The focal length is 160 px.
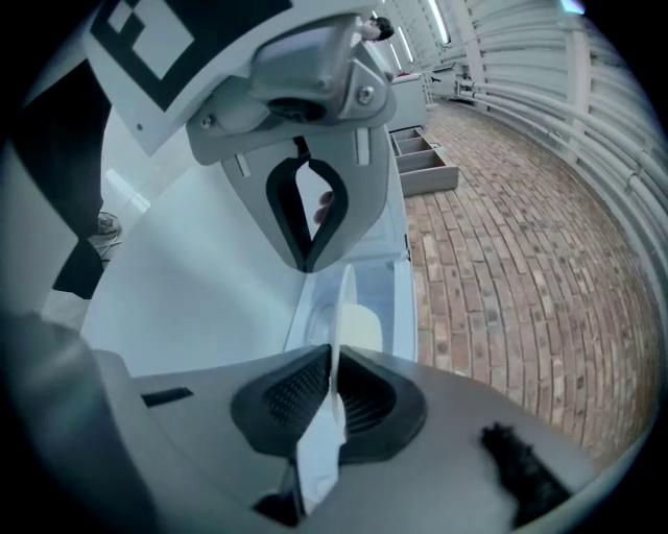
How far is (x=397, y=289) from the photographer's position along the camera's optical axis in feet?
0.850

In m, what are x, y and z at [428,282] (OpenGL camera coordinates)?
(0.331, -0.059, -0.508)

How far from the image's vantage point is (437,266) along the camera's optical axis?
1.707 feet

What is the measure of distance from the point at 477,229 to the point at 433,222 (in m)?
0.192

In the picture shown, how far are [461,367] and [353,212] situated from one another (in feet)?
1.734

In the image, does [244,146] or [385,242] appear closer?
[244,146]

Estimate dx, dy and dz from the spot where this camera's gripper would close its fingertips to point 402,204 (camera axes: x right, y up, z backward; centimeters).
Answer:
(10.7, 14.3, -10.8)

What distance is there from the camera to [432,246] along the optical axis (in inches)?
22.47

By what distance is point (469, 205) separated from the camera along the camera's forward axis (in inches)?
23.03

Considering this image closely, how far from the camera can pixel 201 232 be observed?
7.54 inches

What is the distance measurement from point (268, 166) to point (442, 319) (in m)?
0.560

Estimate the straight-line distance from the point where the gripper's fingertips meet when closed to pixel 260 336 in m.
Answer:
0.216

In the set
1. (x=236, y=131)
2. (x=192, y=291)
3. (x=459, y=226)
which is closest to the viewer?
(x=236, y=131)

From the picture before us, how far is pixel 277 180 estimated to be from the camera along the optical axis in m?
0.095

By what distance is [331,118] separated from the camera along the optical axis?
62 millimetres

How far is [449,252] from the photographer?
52.5 centimetres

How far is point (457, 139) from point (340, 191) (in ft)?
5.584

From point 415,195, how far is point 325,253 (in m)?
0.860

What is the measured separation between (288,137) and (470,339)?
58.9cm

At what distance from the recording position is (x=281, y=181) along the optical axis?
0.097m

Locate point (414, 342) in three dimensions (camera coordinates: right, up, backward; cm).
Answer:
(12.0, -11.6, -20.8)

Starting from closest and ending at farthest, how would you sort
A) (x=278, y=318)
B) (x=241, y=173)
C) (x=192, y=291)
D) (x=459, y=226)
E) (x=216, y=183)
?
(x=241, y=173), (x=192, y=291), (x=216, y=183), (x=278, y=318), (x=459, y=226)

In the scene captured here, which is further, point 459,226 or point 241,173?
point 459,226

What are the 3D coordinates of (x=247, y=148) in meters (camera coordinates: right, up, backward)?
(-0.053, 0.071, -0.076)

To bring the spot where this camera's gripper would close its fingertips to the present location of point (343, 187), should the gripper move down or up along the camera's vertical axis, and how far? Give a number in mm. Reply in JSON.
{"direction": "up", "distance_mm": 103}

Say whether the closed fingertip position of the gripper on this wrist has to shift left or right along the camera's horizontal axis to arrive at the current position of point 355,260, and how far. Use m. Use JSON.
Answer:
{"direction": "right", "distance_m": 0.050}

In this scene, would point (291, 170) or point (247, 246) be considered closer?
point (291, 170)
